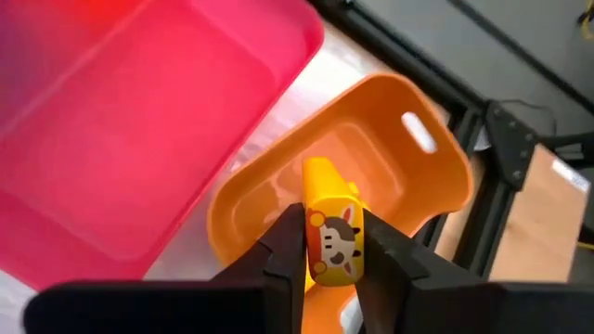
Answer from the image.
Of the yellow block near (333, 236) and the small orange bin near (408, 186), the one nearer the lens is the yellow block.
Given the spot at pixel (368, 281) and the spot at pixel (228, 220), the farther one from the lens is the spot at pixel (228, 220).
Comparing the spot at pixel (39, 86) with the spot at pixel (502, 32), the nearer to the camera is the spot at pixel (39, 86).
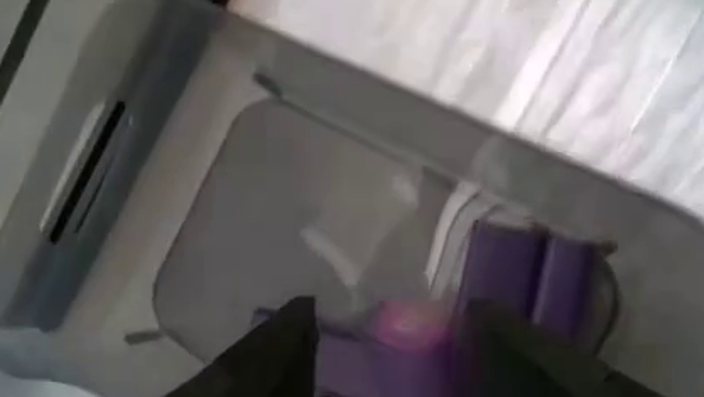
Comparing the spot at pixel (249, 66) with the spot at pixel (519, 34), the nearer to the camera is the spot at pixel (519, 34).
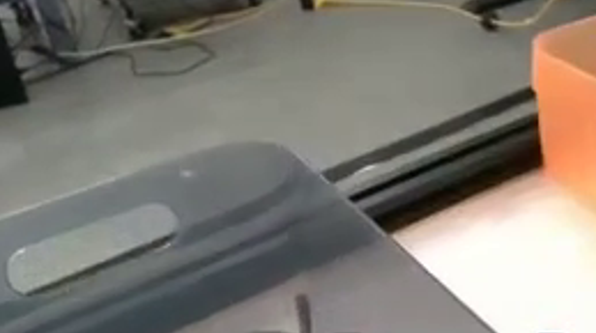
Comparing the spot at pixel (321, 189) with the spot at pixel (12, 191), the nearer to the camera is the spot at pixel (321, 189).
